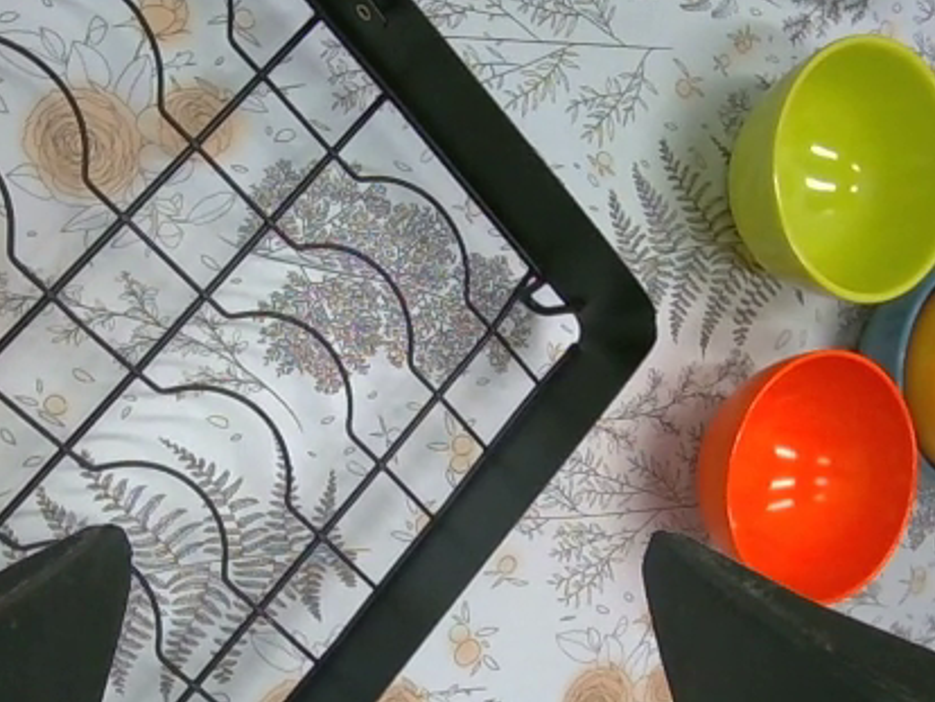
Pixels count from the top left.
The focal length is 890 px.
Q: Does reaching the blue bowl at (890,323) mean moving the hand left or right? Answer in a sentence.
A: The blue bowl at (890,323) is positioned to the gripper's right.
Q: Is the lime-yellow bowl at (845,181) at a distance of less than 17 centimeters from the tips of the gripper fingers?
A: no
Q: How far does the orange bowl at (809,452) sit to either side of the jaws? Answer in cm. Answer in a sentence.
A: Taken left-right from the claw, the orange bowl at (809,452) is located 19.7 centimeters to the right.
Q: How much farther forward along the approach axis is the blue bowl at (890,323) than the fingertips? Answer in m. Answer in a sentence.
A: The gripper's remaining advance to be level with the blue bowl at (890,323) is 0.237 meters.
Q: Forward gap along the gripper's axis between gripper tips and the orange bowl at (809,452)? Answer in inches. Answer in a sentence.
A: The approach depth from the fingertips to the orange bowl at (809,452) is about 7.2 inches.
